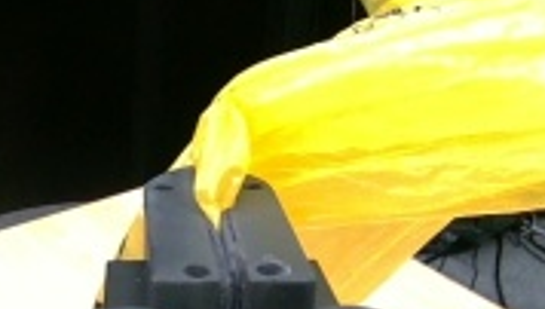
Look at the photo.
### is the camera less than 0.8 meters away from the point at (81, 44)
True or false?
false

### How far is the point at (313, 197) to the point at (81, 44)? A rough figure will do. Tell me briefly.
approx 1.3 meters

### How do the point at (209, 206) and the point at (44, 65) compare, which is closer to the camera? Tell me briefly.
Looks like the point at (209, 206).

